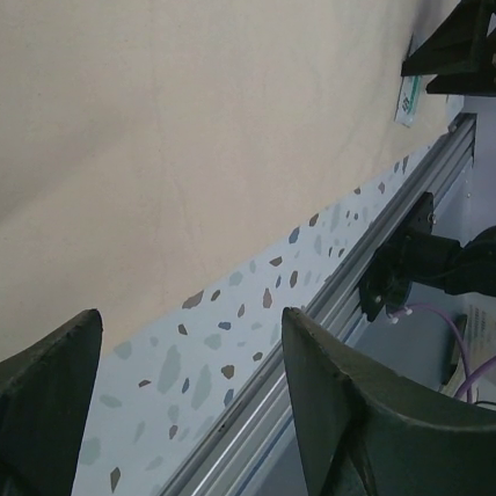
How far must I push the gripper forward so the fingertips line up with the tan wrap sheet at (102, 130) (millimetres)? 108 millimetres
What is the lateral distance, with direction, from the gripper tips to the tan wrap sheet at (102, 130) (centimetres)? 4.8 centimetres to the left
